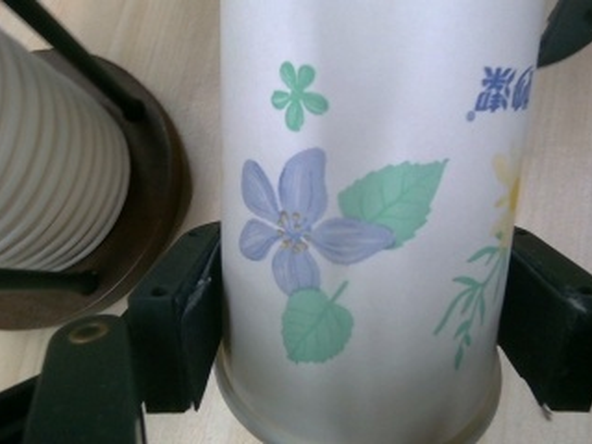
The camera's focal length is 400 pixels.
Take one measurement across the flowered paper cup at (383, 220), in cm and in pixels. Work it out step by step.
Real size ≈ 4.5 cm
Endpoints: (222, 219), (511, 222)
Size in pixels = √((511 − 222)² + (222 − 219)²) = 289 px
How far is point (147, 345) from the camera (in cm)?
6.2
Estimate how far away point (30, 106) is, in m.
0.101
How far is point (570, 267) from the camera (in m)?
0.067
